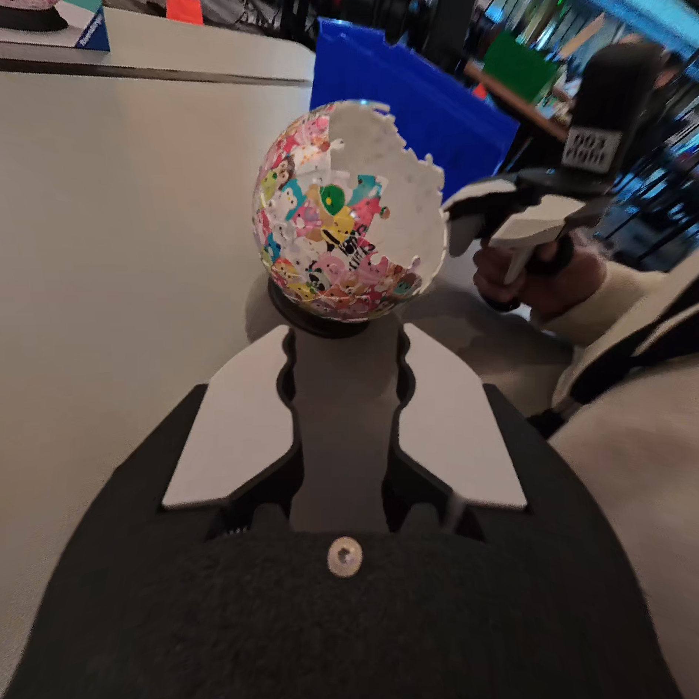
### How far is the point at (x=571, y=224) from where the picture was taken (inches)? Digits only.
8.2

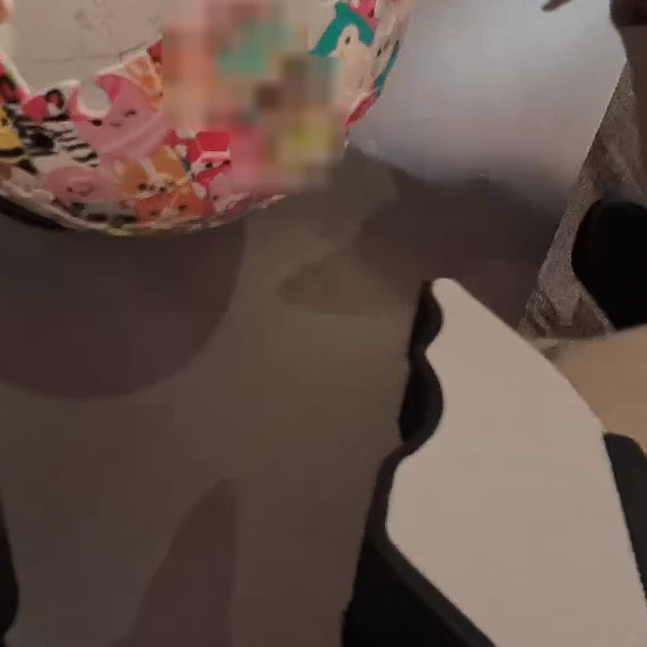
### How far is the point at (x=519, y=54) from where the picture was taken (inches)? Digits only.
15.8

